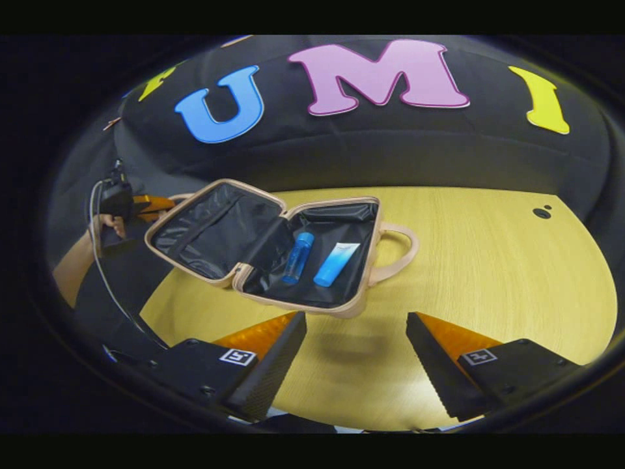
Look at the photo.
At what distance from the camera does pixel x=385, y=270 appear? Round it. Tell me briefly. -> The estimated depth of pixel x=385, y=270 from the camera is 30 cm.
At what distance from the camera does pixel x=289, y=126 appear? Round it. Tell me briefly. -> The estimated depth of pixel x=289, y=126 from the camera is 47 cm.
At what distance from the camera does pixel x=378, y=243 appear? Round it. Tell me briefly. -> The estimated depth of pixel x=378, y=243 from the camera is 41 cm.
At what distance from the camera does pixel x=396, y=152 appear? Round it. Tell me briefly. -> The estimated depth of pixel x=396, y=152 from the camera is 45 cm.
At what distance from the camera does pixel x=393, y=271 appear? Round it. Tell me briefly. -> The estimated depth of pixel x=393, y=271 from the camera is 29 cm.
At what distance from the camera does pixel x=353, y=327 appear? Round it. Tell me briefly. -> The estimated depth of pixel x=353, y=327 from the camera is 29 cm.
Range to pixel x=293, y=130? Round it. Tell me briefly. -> In this image, the depth of pixel x=293, y=130 is roughly 48 cm.
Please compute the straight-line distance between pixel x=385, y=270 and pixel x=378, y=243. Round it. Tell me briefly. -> The distance from pixel x=385, y=270 to pixel x=378, y=243 is 12 cm.
